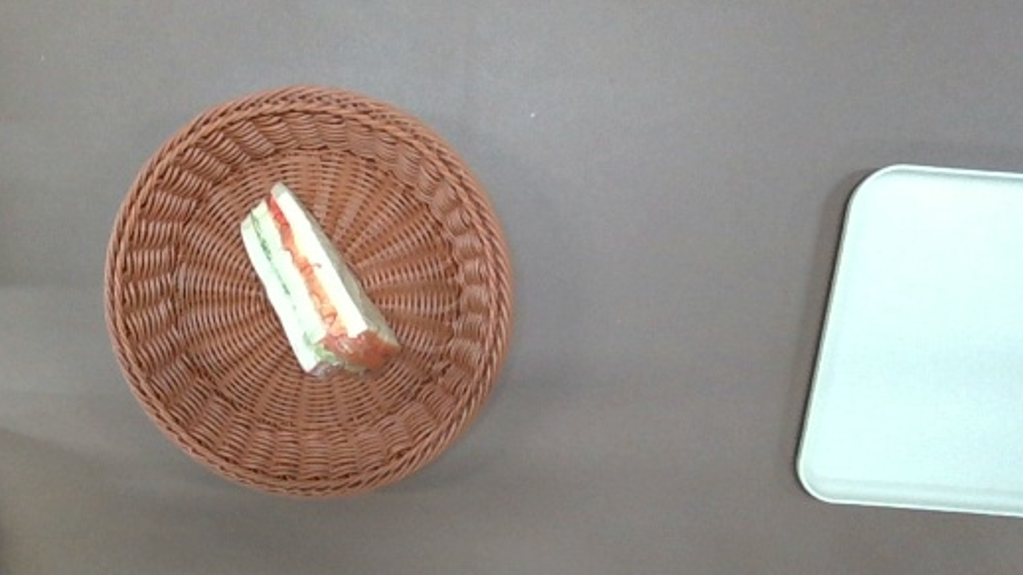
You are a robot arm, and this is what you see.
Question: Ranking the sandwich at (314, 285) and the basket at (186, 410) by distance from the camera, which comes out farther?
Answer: Looks like the basket.

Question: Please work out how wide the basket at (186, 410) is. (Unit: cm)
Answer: 29.1cm or so.

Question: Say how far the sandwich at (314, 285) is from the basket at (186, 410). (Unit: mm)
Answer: ~162mm

